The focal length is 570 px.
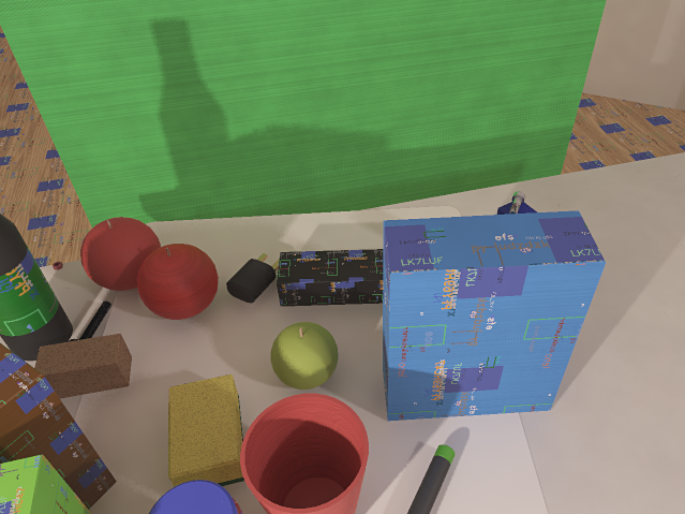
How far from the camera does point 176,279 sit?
57.9cm

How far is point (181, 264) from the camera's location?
1.919 feet

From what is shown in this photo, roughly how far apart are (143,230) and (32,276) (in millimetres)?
121

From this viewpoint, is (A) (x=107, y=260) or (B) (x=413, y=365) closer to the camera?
(B) (x=413, y=365)

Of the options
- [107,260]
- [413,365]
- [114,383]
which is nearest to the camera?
[413,365]

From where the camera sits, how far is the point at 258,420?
416 millimetres

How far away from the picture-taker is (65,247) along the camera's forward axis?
1995mm

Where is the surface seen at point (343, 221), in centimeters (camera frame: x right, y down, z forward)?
(0.2, -4.5, 73.5)

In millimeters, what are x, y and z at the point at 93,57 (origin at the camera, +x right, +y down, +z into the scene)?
(-374, -301, 884)

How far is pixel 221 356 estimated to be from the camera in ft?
1.934

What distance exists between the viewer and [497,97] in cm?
109.0

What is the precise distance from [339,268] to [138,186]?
578 millimetres

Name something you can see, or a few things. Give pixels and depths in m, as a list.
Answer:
- box [11, 413]: 0.383 m
- sponge [205, 431]: 0.489 m

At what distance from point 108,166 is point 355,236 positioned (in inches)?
20.87

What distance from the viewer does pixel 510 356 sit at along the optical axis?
0.464 metres

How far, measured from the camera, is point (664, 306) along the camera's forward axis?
0.609 meters

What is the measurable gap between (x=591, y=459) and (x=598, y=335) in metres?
0.144
